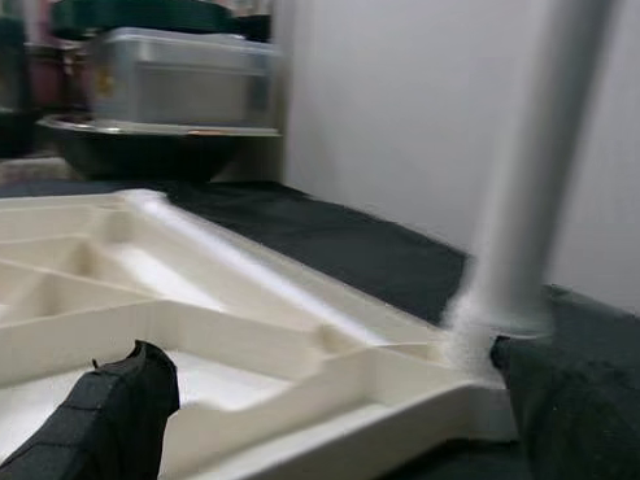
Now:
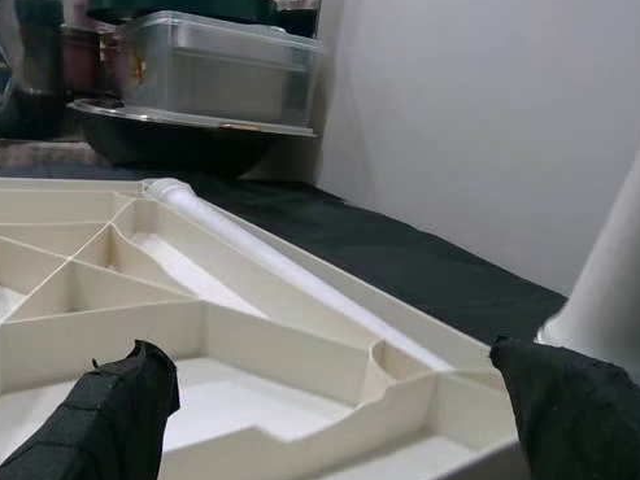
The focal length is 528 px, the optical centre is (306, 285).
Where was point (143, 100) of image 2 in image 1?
[111, 113]
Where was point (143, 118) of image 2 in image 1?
[113, 131]
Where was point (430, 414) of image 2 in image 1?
[367, 384]
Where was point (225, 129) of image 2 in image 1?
[192, 135]
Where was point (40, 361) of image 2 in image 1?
[26, 361]
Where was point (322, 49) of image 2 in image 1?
[279, 53]
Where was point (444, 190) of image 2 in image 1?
[401, 180]
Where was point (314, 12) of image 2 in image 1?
[269, 17]
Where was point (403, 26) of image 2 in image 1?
[352, 27]
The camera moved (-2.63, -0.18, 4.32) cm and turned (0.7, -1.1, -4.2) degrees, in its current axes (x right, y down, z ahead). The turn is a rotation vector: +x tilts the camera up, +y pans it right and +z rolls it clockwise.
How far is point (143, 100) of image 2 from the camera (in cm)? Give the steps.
Same point in image 1: (111, 113)
Lens distortion: small
With the camera's turn undone = (111, 113) rotated by (-0.7, 1.1, 4.2) degrees = (136, 108)
Shift in y = 108 - 100 = 8 px, too small to triangulate
Depth ~ 87.6 cm
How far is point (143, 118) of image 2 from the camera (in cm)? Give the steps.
Same point in image 1: (113, 131)
Lens distortion: small
With the camera's turn undone = (113, 131) rotated by (-0.7, 1.1, 4.2) degrees = (136, 126)
Shift in y = 126 - 118 = 8 px, too small to triangulate
Depth ~ 80.6 cm
